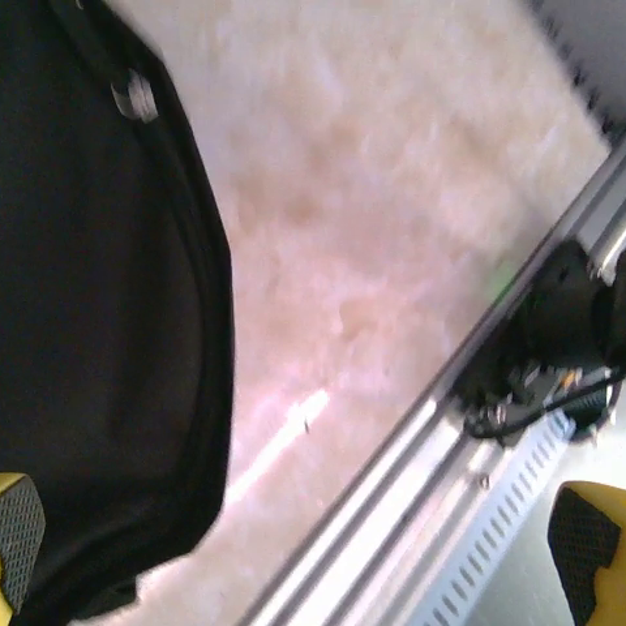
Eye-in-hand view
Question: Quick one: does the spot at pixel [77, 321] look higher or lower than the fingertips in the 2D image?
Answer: higher

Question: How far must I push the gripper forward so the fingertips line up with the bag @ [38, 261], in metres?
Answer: 0.158

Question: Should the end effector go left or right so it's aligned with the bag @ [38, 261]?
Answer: left

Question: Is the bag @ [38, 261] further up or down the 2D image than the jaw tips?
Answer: up

